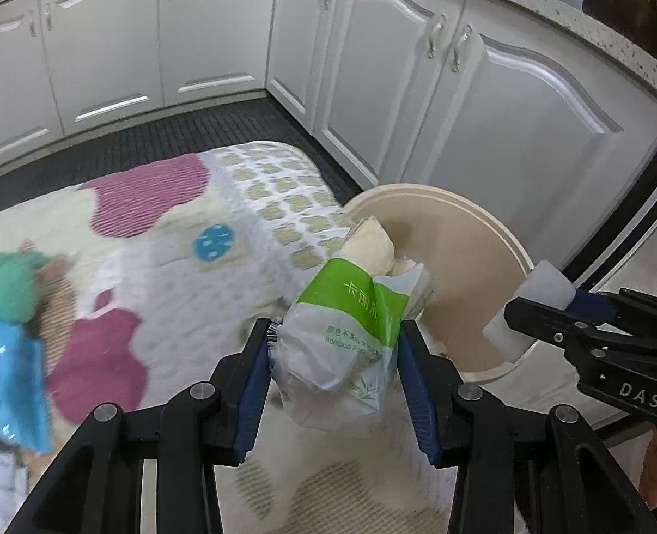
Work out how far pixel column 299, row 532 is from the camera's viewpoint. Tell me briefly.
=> Pixel column 299, row 532 appears at a camera distance of 13.6 cm.
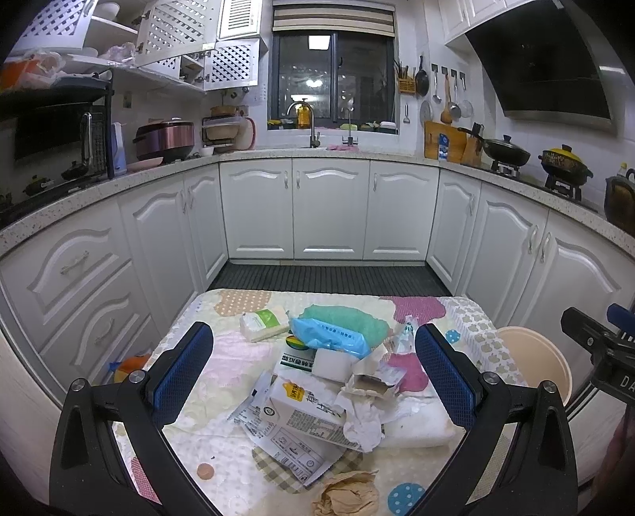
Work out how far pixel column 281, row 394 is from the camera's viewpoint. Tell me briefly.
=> Pixel column 281, row 394 appears at a camera distance of 19.6 cm.
